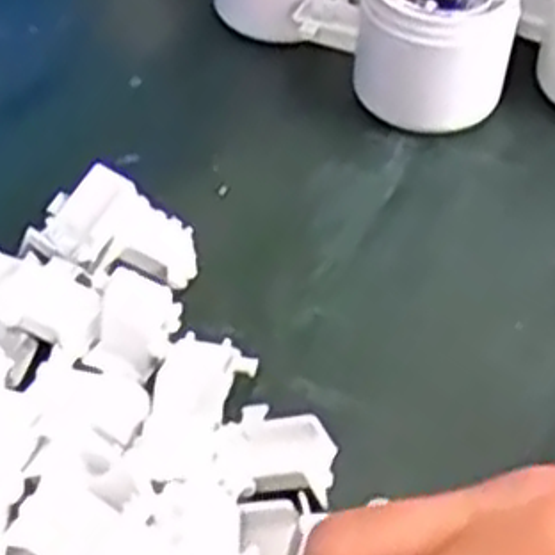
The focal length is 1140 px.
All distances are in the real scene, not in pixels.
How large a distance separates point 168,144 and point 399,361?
13.0 centimetres

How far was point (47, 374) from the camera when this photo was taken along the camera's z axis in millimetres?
325

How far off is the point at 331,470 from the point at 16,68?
9.10 inches

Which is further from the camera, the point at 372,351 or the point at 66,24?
the point at 66,24

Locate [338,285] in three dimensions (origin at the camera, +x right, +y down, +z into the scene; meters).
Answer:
(0.020, 0.003, 0.379)

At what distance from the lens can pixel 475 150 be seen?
1.431 ft

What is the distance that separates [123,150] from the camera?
0.426 m

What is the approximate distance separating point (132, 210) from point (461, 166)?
0.425 feet

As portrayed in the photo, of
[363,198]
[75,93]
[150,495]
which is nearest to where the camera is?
[150,495]

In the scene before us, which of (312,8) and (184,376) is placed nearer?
(184,376)

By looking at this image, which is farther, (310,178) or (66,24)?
(66,24)

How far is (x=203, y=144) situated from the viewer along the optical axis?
0.431 m

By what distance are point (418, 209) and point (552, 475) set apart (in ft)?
0.573

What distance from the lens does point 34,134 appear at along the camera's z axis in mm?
432

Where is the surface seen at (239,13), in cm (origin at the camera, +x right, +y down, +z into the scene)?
(-1.6, -11.0, 47.4)

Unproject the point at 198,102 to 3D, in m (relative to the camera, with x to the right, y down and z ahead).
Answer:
(-0.031, -0.069, 0.448)

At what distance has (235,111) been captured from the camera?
44.9 centimetres

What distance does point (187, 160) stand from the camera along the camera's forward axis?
1.384ft

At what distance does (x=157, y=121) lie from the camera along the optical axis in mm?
438

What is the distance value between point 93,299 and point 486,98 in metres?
0.181

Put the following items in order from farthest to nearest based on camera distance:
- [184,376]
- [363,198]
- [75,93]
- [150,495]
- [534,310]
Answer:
[75,93]
[363,198]
[534,310]
[184,376]
[150,495]

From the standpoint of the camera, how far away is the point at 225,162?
42.5 centimetres

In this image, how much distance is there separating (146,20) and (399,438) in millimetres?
243
